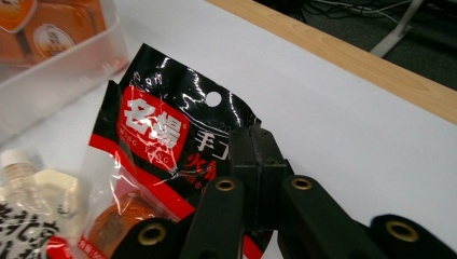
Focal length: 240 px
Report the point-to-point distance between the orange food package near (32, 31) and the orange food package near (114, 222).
20.7 cm

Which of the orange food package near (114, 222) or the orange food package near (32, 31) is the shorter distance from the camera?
the orange food package near (114, 222)

